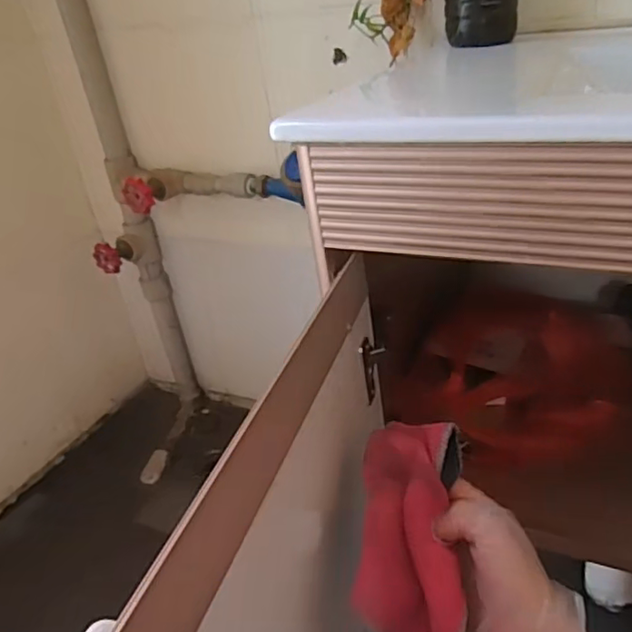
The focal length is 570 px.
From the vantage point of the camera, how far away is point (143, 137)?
1102mm

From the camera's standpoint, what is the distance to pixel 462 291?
31.67 inches

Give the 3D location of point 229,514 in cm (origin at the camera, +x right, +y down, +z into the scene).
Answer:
(-4.0, 9.3, 28.1)

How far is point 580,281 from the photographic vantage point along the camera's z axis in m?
0.827

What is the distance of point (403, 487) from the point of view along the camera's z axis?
14.94 inches

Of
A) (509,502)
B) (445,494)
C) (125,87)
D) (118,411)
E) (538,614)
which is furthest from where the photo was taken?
(118,411)

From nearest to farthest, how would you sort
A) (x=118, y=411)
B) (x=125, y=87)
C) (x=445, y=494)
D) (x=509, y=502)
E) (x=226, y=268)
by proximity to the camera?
(x=445, y=494) < (x=509, y=502) < (x=125, y=87) < (x=226, y=268) < (x=118, y=411)

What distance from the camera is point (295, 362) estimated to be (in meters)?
0.345

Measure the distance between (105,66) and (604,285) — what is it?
933 mm

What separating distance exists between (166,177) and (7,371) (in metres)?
0.558

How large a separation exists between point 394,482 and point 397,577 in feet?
0.183

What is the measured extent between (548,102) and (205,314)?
885 millimetres

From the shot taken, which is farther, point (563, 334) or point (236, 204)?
point (236, 204)

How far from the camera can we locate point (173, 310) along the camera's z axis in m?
1.282

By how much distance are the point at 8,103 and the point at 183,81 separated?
0.478m

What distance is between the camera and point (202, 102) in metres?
1.104

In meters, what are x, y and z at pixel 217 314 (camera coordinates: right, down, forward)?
(-0.216, -0.006, 1.294)

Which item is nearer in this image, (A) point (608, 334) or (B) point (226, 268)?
(A) point (608, 334)

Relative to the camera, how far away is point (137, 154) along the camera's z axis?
1.112m

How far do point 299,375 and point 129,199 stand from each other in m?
0.752

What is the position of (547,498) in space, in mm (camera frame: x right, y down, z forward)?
(258, 202, 630)

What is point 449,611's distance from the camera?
343 mm

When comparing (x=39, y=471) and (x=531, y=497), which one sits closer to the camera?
(x=531, y=497)
